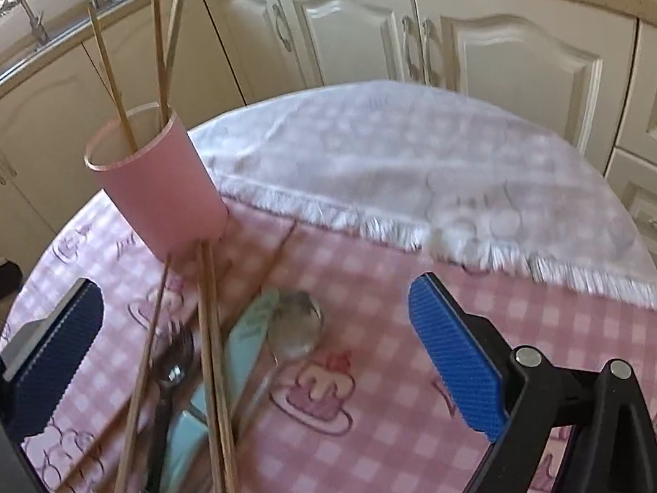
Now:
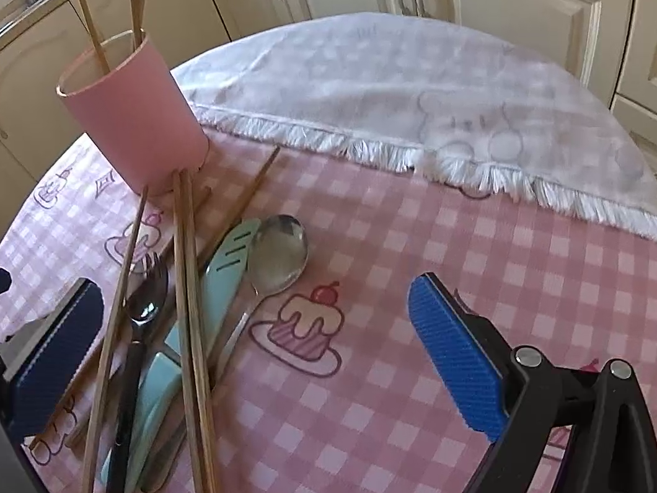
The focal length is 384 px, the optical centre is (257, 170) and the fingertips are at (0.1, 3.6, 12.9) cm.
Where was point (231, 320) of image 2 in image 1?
[253, 383]
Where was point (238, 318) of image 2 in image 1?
[260, 382]
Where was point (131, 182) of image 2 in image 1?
[155, 249]
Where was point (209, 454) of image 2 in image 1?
out of view
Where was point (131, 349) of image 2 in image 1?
[158, 408]
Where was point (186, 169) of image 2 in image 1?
[207, 240]
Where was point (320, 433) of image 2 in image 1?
[332, 482]
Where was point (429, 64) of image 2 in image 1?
[437, 139]
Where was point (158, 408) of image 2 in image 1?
[185, 461]
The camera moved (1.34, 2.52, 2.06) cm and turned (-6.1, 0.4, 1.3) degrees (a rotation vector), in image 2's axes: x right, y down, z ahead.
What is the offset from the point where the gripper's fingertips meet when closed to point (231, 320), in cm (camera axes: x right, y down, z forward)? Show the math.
Same point in image 1: (253, 383)
Lens distortion: noticeable, but triangulation still works here
Corrected for the turn = (253, 383) rotated by (6.1, -0.4, -1.3) degrees = (255, 332)
Disparity in x = 255 − 231 = 24 px
Pixels from centre = 255 − 257 = -2 px
Depth = (focal length × move right − pixels from centre × move ahead) / disparity = (384 × 1.34 − (-2) × 2.06) / 24 = (514.56 − (-4.12)) / 24 = 518.68 / 24 = 21.6 cm
Right of the camera ≈ -1.5 cm
Down from the camera ≈ 8.9 cm
Offset = (right, down, depth) − fingertips = (-1.5, 8.9, 21.6) − (0.1, 3.6, 12.9) = (-1.6, 5.3, 8.7) cm
Between the fingers? no
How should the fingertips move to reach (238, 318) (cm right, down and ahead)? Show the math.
Same point in image 1: (260, 382)
Lens distortion: too large to triangulate
Depth by eye ≈ 20.6 cm
Right of the camera ≈ -1.0 cm
Down from the camera ≈ 8.4 cm
Offset = (right, down, depth) − fingertips = (-1.0, 8.4, 20.6) − (0.1, 3.6, 12.9) = (-1.1, 4.8, 7.7) cm
Between the fingers? no
